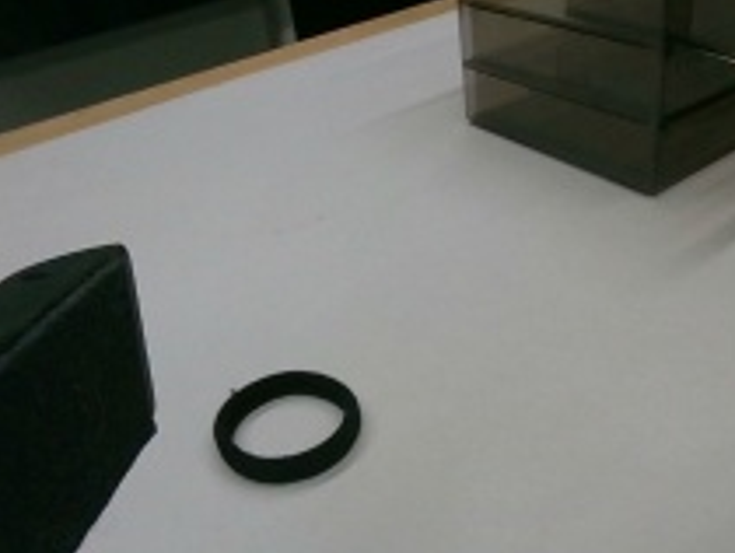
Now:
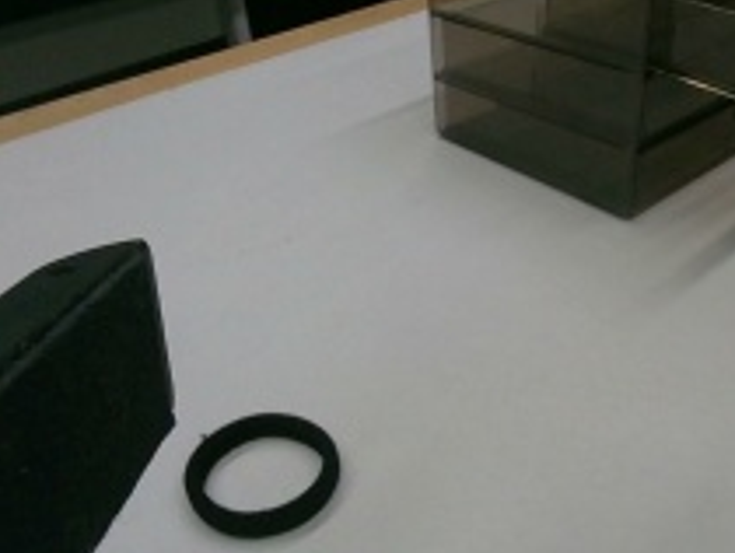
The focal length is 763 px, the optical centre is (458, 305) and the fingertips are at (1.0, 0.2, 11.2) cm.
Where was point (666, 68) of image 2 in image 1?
[686, 42]
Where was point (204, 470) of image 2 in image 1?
[233, 422]
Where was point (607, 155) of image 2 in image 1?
[630, 132]
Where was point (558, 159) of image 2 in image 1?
[584, 139]
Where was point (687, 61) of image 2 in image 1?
[707, 35]
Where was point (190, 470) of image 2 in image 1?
[219, 422]
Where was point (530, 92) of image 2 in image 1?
[556, 76]
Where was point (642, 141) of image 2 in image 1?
[664, 116]
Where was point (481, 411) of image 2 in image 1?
[501, 372]
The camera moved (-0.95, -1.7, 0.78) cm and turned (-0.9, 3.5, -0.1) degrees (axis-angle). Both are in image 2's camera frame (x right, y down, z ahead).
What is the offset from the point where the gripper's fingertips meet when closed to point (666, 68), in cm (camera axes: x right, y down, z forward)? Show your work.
Same point in image 1: (686, 42)
Lens distortion: small
Corrected for the turn = (686, 42) rotated by (0.9, -3.5, 0.1) degrees = (638, 33)
Disparity in y = 33 - 68 = -35 px
Pixels from centre = 33 - 305 = -272 px
Depth = (focal length · move down - pixels from centre · move ahead) / disparity = (763 · (-1.7) - (-272) · 0.78) / (-35) = (-1297.1 - (-212.16)) / (-35) = -1084.94 / (-35) = 31.0 cm
Right of the camera = (x - centre x) · depth / focal length = (666 - 458) · 31.0 / 763 = 8.5 cm
Down from the camera = (y - centre y) · depth / focal length = (68 - 305) · 31.0 / 763 = -9.6 cm
From the fingertips = (right, down, depth) - fingertips = (8.5, -9.6, 31.0) - (1.0, 0.2, 11.2) = (7.5, -9.8, 19.8) cm
Between the fingers? no
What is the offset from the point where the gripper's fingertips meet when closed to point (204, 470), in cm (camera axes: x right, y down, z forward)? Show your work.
Same point in image 1: (233, 422)
Lens distortion: small
Corrected for the turn = (233, 422) rotated by (0.9, -3.5, 0.1) degrees = (182, 412)
Disparity in y = 412 - 470 = -58 px
Pixels from centre = 412 - 305 = 107 px
Depth = (focal length · move down - pixels from centre · move ahead) / disparity = (763 · (-1.7) - 107 · 0.78) / (-58) = (-1297.1 - 83.46) / (-58) = -1380.56 / (-58) = 23.8 cm
Right of the camera = (x - centre x) · depth / focal length = (204 - 458) · 23.8 / 763 = -7.9 cm
Down from the camera = (y - centre y) · depth / focal length = (470 - 305) · 23.8 / 763 = 5.1 cm
From the fingertips = (right, down, depth) - fingertips = (-7.9, 5.1, 23.8) - (1.0, 0.2, 11.2) = (-8.9, 4.9, 12.6) cm
Between the fingers? no
